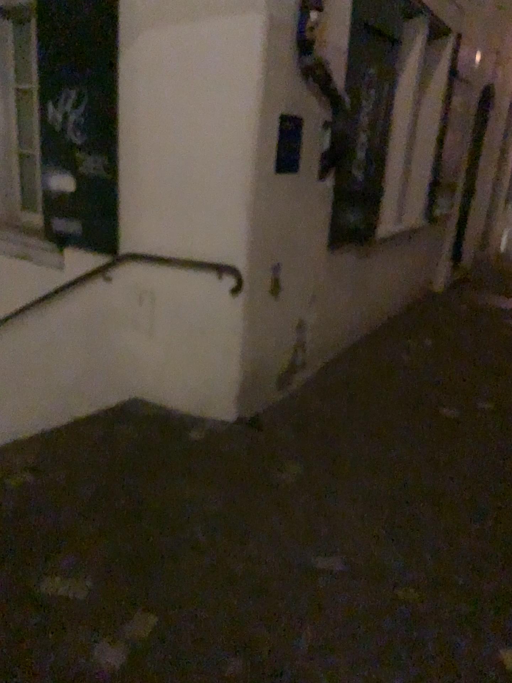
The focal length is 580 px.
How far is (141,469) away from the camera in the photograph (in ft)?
8.87

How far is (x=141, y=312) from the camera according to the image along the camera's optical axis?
3.33 metres

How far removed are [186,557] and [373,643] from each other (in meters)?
0.71

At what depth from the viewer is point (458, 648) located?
5.86 ft

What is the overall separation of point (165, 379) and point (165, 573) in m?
1.45

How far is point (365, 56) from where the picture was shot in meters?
3.44

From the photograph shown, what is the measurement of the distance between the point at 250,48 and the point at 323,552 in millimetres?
2162

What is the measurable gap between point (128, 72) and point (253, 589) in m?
2.55

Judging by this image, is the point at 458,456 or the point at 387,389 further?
the point at 387,389

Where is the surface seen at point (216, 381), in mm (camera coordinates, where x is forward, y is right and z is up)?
(3117, -211, -257)

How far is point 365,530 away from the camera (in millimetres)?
2330

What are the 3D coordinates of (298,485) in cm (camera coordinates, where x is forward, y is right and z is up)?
(262, 20, -69)

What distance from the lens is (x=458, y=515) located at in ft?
8.25

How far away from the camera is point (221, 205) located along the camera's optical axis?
287 cm

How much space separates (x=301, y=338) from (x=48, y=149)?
74.9 inches

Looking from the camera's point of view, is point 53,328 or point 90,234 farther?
point 53,328

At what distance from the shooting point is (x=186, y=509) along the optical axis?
7.87 feet

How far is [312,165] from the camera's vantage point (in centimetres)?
321

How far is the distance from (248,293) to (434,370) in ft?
6.48

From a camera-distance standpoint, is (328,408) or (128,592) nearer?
(128,592)

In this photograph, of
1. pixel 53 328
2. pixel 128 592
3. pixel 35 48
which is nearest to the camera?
pixel 128 592

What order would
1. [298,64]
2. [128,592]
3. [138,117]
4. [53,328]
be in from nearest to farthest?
[128,592] < [298,64] < [138,117] < [53,328]

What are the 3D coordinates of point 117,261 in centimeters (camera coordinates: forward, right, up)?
(337, -80, 42)
